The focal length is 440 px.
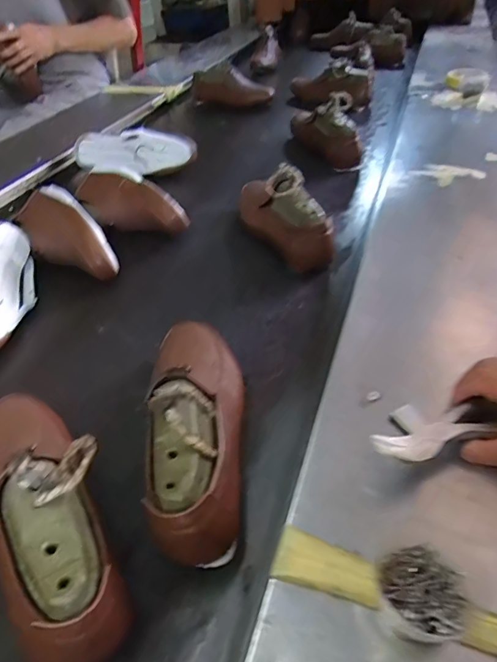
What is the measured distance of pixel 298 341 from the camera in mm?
533

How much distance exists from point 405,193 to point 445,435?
1.685ft

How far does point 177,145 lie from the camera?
89.2cm

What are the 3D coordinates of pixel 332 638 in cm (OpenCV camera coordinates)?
(5.2, 19.1, 27.1)

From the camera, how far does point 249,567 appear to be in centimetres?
34.2

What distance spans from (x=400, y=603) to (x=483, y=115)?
48.10 inches

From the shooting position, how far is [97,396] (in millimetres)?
513

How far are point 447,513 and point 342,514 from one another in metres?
0.08

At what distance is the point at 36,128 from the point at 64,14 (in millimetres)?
402

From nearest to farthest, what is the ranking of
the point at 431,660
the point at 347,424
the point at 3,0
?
the point at 431,660 < the point at 347,424 < the point at 3,0

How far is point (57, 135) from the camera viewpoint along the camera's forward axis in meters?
1.15

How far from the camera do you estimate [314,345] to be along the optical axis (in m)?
0.54

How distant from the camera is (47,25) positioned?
1.24 metres

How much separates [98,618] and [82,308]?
0.40 metres

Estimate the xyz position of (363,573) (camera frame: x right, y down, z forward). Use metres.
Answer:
(0.078, 0.163, 0.294)

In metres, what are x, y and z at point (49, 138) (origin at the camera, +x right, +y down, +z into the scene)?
(-0.525, -0.507, 1.152)

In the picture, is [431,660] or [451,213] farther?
[451,213]

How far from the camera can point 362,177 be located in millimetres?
885

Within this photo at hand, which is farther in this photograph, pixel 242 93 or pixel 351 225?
pixel 242 93

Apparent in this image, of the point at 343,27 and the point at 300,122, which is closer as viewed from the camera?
the point at 300,122

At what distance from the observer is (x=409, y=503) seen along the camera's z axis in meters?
0.33

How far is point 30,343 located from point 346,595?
0.49 meters

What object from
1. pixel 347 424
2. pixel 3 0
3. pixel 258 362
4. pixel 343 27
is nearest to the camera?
pixel 347 424
